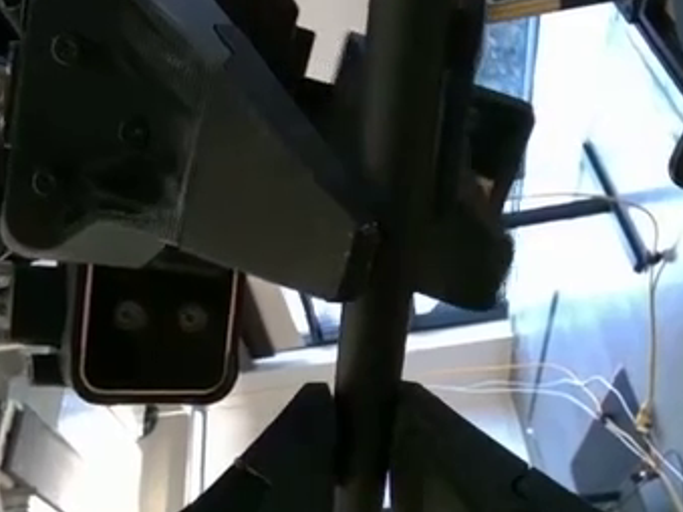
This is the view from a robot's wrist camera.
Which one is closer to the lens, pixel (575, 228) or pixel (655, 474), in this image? Pixel (655, 474) is in front.
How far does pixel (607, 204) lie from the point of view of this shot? Somewhere near 287.1 centimeters.
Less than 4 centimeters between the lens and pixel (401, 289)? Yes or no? no
